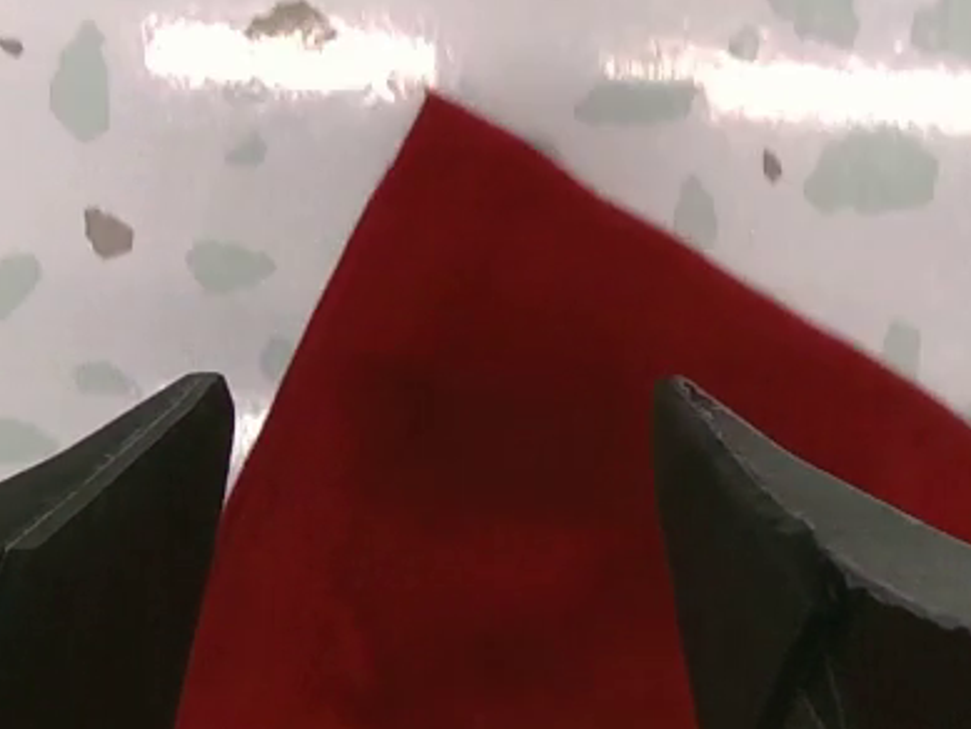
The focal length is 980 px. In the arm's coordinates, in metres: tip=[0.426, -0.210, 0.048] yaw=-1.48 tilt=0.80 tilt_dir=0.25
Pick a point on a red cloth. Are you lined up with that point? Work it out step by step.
Red cloth: pixel (438, 640)
Spot straight below the gripper: (469, 362)
Offset right in the picture ≈ -0.006 m
Offset up in the picture ≈ -0.054 m
Picture right, in the arm's axes = (cos(yaw), sin(yaw)) = (cos(-1.48), sin(-1.48)) = (0.091, -0.996)
Picture up, in the arm's axes = (-sin(yaw), cos(yaw)) = (0.996, 0.091)
Move = offset right * picture right + offset up * picture up = -0.006 * (0.091, -0.996) + (-0.054) * (0.996, 0.091) = (-0.054, 0.001) m
New position = tip + move = (0.426, -0.210) + (-0.054, 0.001) = (0.372, -0.209) m
Length of the move = sqrt((-0.054)^2 + 0.001^2) = 0.054 m
Lined up (within 0.02 m)? 0.054 >= 0.02, so no
